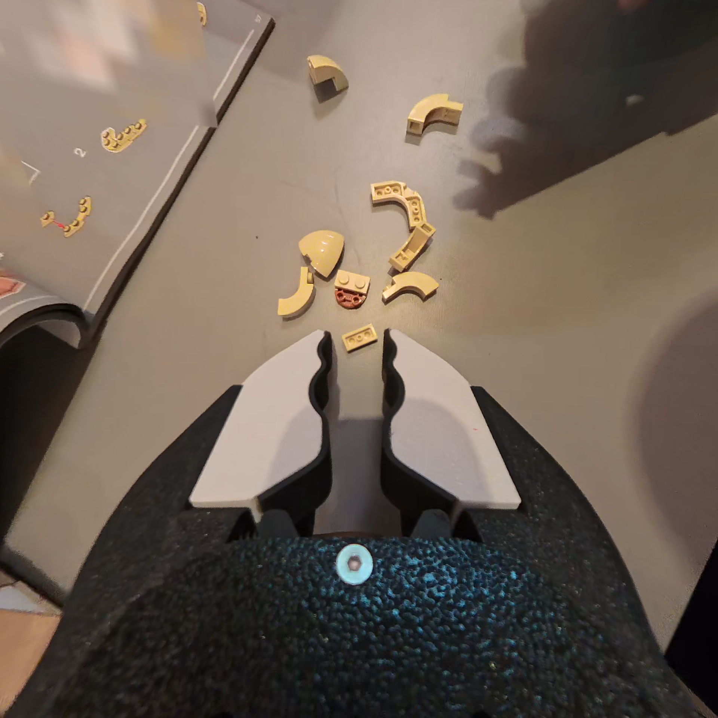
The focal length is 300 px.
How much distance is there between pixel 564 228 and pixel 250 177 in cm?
15.9

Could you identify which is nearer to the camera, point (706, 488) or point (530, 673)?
point (530, 673)

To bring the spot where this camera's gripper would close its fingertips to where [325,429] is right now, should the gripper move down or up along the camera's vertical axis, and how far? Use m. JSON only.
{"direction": "down", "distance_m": 0.029}

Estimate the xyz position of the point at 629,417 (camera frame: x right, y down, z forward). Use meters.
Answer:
(0.127, 0.028, 0.141)

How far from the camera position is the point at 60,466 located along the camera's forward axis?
15.3 cm

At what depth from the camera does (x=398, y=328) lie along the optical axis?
14.8 centimetres

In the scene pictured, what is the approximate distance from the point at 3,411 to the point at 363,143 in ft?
0.754

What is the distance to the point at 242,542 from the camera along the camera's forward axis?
0.170 ft

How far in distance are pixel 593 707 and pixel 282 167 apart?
0.641 ft

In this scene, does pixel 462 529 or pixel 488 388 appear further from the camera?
pixel 488 388

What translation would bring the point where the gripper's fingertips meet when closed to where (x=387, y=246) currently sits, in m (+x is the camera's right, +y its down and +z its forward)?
(0.015, -0.045, 0.007)

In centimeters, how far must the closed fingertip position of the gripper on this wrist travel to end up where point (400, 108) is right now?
11.8

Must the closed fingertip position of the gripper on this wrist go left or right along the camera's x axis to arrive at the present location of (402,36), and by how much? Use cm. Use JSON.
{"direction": "right", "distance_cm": 2.3}

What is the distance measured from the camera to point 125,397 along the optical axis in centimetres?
15.3

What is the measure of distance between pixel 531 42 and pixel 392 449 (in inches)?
8.31

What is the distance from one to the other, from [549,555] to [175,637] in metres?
0.061

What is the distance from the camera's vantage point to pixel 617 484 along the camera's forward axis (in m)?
0.140

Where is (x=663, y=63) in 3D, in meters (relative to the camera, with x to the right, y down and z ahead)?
(0.148, -0.144, 0.147)

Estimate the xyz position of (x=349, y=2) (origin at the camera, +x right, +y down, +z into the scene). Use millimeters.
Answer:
(-5, -185, 156)

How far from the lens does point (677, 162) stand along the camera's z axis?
0.474 feet

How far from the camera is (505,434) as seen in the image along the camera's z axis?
7.8 cm

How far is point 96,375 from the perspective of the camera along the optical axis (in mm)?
154

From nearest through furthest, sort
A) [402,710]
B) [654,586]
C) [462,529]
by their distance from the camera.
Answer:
[402,710] → [462,529] → [654,586]

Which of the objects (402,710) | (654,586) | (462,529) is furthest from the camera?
(654,586)

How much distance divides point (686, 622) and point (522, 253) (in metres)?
0.186

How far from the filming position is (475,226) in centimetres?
14.9

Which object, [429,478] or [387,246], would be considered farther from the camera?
[387,246]
